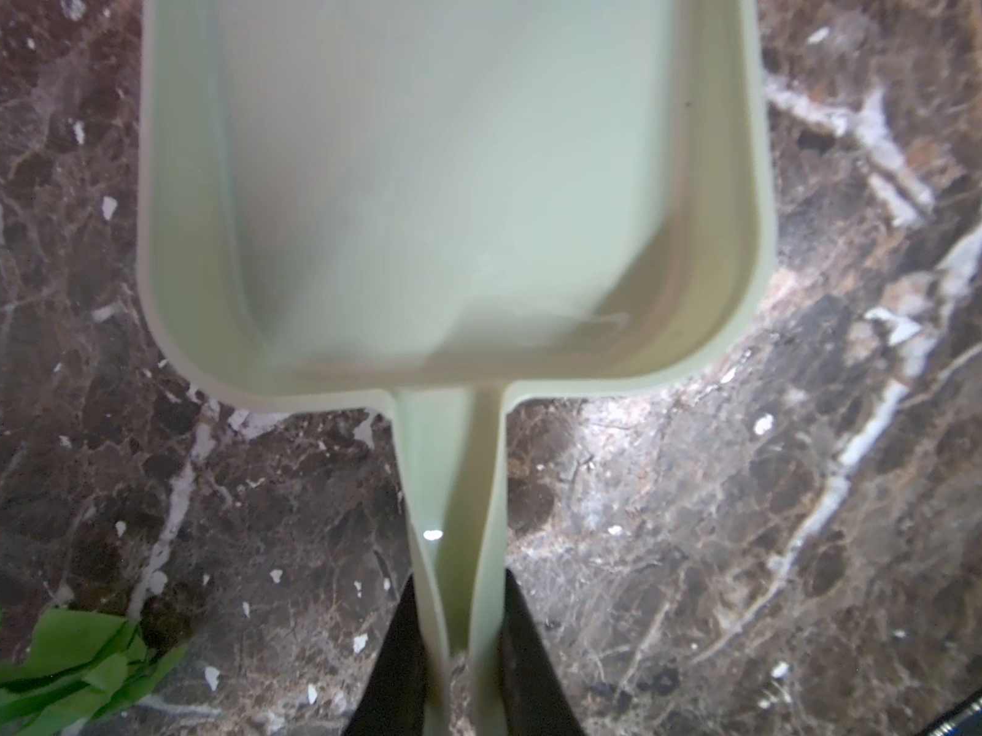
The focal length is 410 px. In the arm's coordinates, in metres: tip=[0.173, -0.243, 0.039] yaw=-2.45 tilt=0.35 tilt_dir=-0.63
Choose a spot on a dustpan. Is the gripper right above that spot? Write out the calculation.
Dustpan: at (458, 218)
Where the gripper would land: (467, 522)
Gap right in the image: about -0.001 m
Gap up in the image: about 0.082 m
Image right, in the arm's axes = (cos(yaw), sin(yaw)) = (cos(-2.45), sin(-2.45)) = (-0.770, -0.638)
Image up, in the arm's axes = (-sin(yaw), cos(yaw)) = (0.638, -0.770)
Move = gap right * image right + gap up * image up = -0.001 * (-0.770, -0.638) + 0.082 * (0.638, -0.770) = (0.053, -0.063) m
Goal = tip + move = (0.173, -0.243) + (0.053, -0.063) = (0.226, -0.306) m
Distance to move = sqrt(0.053^2 + (-0.063)^2) = 0.082 m
Lined up (within 0.02 m)? 0.082 >= 0.02, so no
